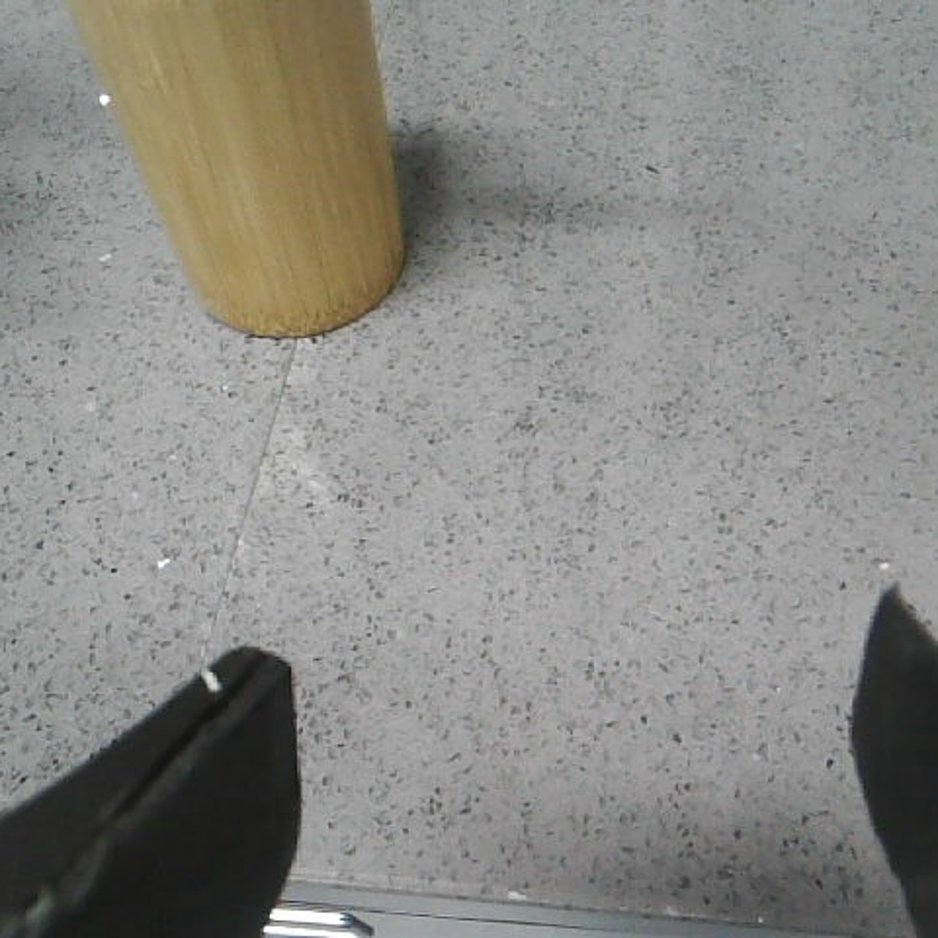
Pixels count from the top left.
Does reaching the bamboo holder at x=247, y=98 mean moving the hand left or right? -> left
Report the distance the bamboo holder lies ahead of the fingertips along the gripper's heading. Roughly is fine. Spell it out. -> eighteen centimetres
Up or down from the gripper's aim in the wrist cam: how far to the bamboo holder? Roughly is fine. Spell it out. -> seven centimetres up
